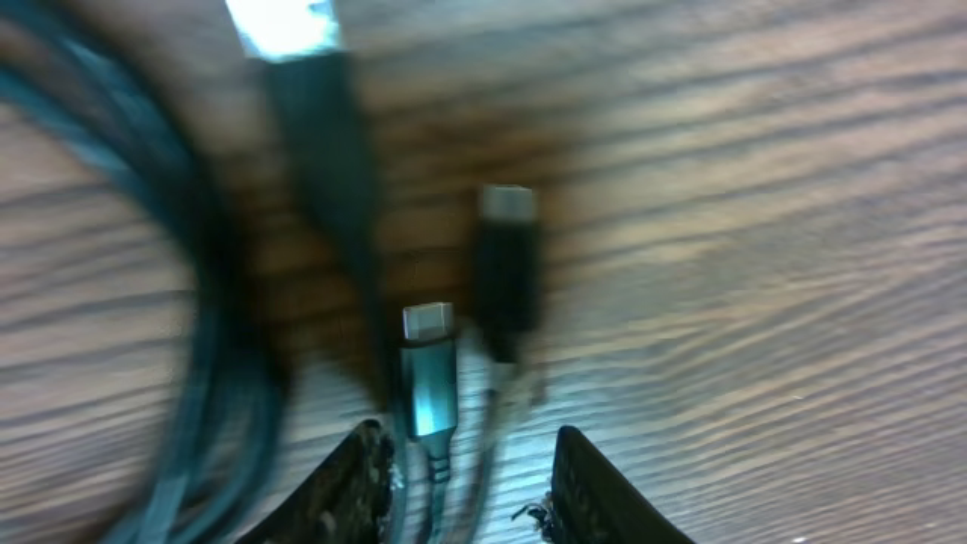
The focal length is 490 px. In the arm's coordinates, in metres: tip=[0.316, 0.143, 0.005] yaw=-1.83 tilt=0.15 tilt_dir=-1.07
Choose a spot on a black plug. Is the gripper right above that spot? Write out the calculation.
Black plug: at (508, 265)
Going straight down, the gripper lands at: (472, 411)
Gap right in the picture ≈ 0.008 m
Gap up in the picture ≈ 0.034 m
Picture right, in the arm's axes = (cos(yaw), sin(yaw)) = (cos(-1.83), sin(-1.83)) = (-0.256, -0.967)
Picture up, in the arm's axes = (-sin(yaw), cos(yaw)) = (0.967, -0.256)
Move = gap right · picture right + gap up · picture up = 0.008 · (-0.256, -0.967) + 0.034 · (0.967, -0.256) = (0.031, -0.016) m
Target = tip + move = (0.316, 0.143) + (0.031, -0.016) = (0.347, 0.127) m
Length of the move = √(0.031² + (-0.016)²) = 0.035 m
Lined up (within 0.02 m)? 0.035 ≥ 0.02, so no
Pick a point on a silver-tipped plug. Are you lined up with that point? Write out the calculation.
Silver-tipped plug: at (428, 370)
Going straight down, the gripper lands at: (472, 411)
Gap right in the picture ≈ -0.009 m
Gap up in the picture ≈ 0.014 m
Picture right, in the arm's axes = (cos(yaw), sin(yaw)) = (cos(-1.83), sin(-1.83)) = (-0.256, -0.967)
Picture up, in the arm's axes = (-sin(yaw), cos(yaw)) = (0.967, -0.256)
Move = gap right · picture right + gap up · picture up = -0.009 · (-0.256, -0.967) + 0.014 · (0.967, -0.256) = (0.016, 0.005) m
Target = tip + move = (0.316, 0.143) + (0.016, 0.005) = (0.332, 0.148) m
Length of the move = √(0.016² + 0.005²) = 0.017 m
Lined up (within 0.02 m)? 0.017 < 0.02, so yes
